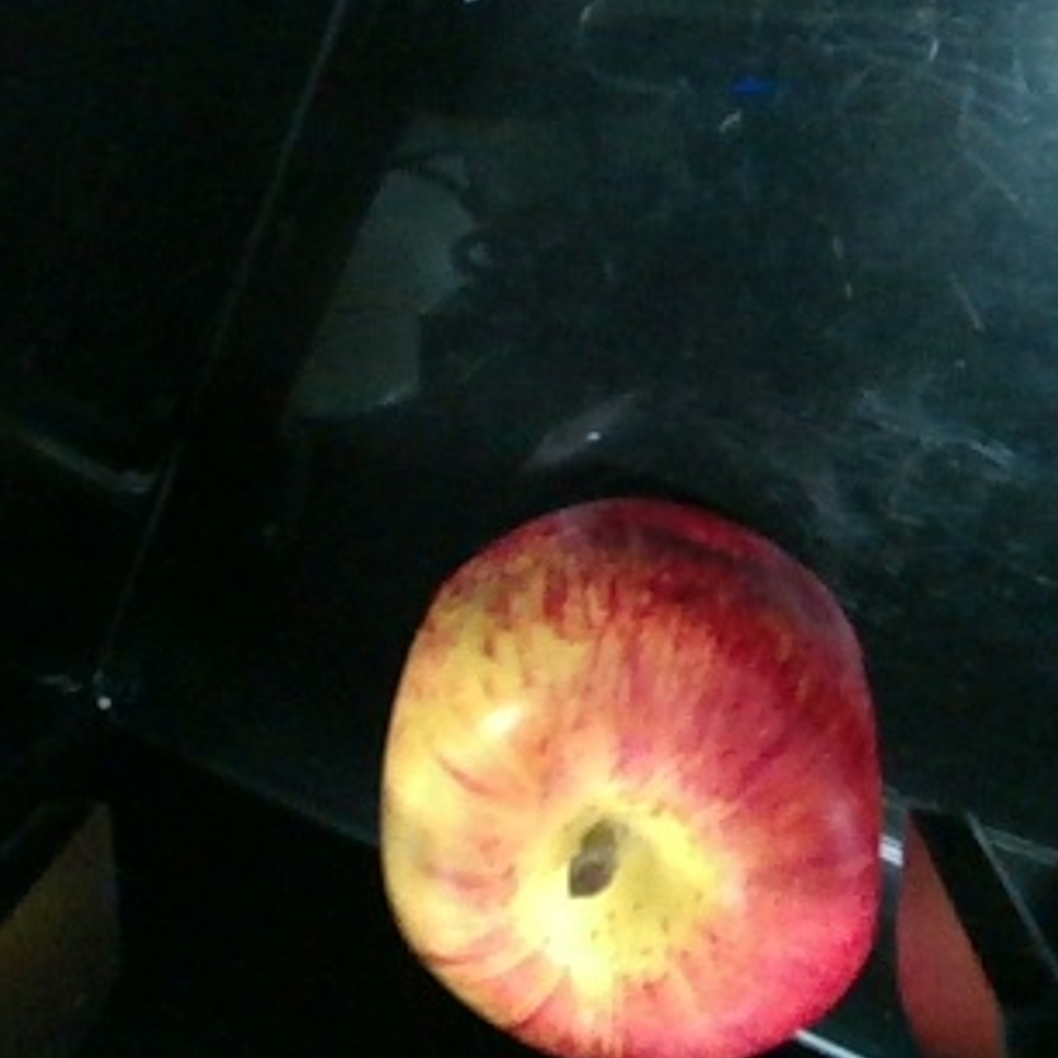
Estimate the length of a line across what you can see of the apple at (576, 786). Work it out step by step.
Actual size ≈ 6.0 cm
Opposite edges: (385, 786), (879, 786)
Size in pixels = 879 - 385 = 494 px
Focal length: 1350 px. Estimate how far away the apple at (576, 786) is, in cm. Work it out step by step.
Depth = focal length * actual size / size in pixels = 1350 * 6.0 / 494 = 16.4 cm
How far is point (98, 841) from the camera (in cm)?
14.7
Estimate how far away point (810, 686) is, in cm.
16.1
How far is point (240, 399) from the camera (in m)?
0.23
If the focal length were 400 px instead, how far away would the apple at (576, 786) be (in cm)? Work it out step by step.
Depth = focal length * actual size / size in pixels = 400 * 6.0 / 494 = 4.9 cm
